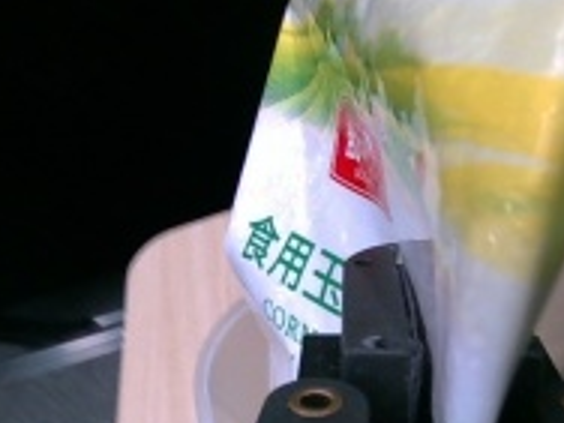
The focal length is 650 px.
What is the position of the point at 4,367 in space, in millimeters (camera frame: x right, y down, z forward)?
(-524, 299, 1283)

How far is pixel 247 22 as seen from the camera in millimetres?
851

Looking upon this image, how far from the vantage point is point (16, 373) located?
50.10 inches

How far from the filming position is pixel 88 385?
3.924 ft

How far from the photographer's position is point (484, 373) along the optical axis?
6.7 cm

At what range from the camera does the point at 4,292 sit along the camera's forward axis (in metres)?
1.129

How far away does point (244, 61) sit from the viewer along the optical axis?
2.909 ft

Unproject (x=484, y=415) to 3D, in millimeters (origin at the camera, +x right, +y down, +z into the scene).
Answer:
(22, 22, 68)

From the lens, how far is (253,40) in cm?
86.8

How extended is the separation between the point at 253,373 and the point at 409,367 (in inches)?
4.24

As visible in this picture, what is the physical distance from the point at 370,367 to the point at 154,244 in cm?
28.7

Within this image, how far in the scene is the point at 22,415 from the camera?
1.195 metres

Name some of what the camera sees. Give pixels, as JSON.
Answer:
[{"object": "clear plastic tub", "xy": [217, 373]}]
